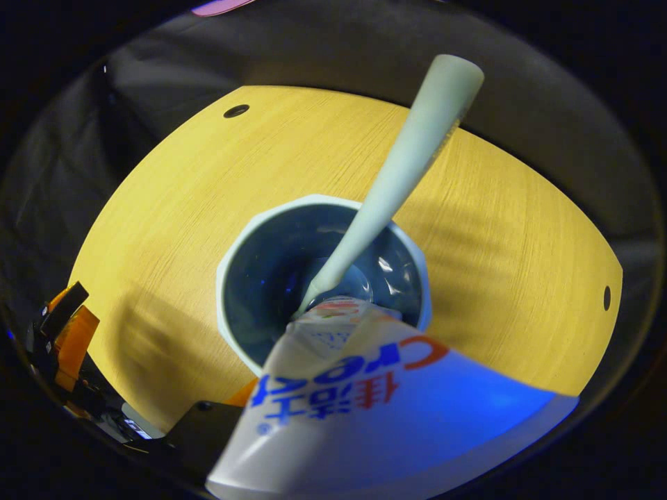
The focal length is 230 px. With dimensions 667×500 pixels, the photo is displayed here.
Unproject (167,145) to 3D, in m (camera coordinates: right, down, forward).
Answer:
(-0.305, -0.225, 0.282)

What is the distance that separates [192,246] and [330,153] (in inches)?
8.30

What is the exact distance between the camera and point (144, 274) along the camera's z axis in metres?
0.205

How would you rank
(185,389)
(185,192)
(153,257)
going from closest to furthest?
(185,389), (153,257), (185,192)

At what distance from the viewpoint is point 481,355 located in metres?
0.163

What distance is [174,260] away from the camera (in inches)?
8.40

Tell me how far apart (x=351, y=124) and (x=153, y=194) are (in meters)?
0.321

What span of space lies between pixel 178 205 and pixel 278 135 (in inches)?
7.10

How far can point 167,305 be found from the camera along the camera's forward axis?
195mm

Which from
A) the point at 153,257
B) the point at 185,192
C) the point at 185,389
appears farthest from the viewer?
the point at 185,192

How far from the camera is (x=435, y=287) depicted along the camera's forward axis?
0.193 m

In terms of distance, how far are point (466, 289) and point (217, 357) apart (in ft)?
0.841

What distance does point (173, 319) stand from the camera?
188 mm

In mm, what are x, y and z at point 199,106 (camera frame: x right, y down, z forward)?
(-347, -434, 385)

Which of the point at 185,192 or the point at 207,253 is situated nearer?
the point at 207,253

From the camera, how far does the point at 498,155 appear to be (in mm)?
263

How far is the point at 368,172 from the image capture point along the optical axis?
245 mm

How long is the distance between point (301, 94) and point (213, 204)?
1.016ft

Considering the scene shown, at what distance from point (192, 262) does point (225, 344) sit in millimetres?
107

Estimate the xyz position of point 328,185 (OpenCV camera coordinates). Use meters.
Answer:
(-0.005, -0.081, 0.239)

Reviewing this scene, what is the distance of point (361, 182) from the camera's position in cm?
23.9
